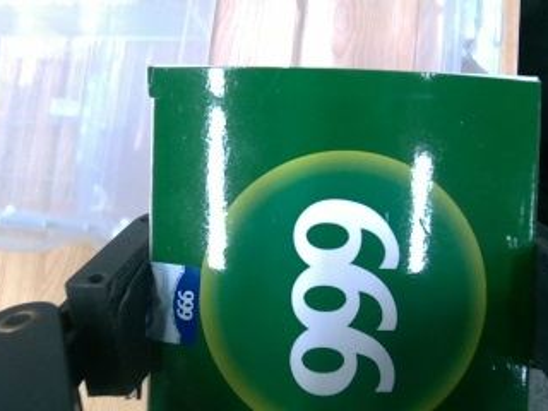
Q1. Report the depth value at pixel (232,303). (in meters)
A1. 0.074 m

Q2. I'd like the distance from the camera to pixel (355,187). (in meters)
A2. 0.071 m

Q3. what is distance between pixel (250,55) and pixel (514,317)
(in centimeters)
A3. 27.9 cm

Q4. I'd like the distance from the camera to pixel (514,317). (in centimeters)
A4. 7.1 cm

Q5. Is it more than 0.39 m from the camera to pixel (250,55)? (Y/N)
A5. N

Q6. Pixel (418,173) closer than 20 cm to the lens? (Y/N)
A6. Y

